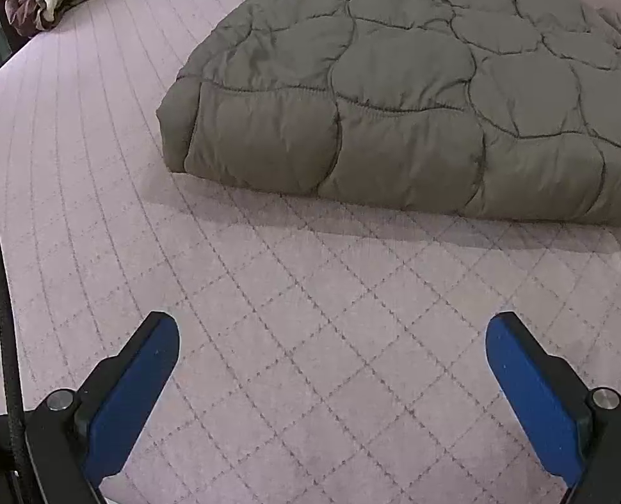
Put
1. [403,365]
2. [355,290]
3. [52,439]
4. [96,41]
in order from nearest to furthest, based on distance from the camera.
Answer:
[52,439], [403,365], [355,290], [96,41]

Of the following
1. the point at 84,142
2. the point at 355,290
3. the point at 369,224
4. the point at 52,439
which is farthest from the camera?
the point at 84,142

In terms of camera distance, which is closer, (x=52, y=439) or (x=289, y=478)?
(x=52, y=439)

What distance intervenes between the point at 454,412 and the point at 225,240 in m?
0.189

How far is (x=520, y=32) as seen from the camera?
0.919 ft

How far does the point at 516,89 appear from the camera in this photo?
239 mm

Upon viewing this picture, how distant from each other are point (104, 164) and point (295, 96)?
0.680 feet

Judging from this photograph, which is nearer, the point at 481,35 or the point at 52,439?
the point at 52,439

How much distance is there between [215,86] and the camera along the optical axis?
0.807 feet

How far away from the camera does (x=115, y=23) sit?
51.8 cm

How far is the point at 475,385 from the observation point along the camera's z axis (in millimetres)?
209

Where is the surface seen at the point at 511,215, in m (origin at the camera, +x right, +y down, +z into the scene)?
(0.143, -0.023, 0.254)

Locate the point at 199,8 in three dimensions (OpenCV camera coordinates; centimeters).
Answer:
(-18.3, -37.7, 51.7)

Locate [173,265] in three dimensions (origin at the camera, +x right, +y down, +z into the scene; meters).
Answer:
(-0.095, 0.011, 0.264)

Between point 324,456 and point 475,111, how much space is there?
233 millimetres

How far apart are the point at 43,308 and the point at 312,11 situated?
32.1 cm

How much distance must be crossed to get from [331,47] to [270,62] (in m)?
0.045

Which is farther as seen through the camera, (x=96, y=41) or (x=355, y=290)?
(x=96, y=41)

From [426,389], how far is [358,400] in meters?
0.039

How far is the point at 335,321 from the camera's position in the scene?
0.239 metres

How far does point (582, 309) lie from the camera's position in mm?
230

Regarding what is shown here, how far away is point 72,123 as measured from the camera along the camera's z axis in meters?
0.370

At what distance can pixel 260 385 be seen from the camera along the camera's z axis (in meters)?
0.218
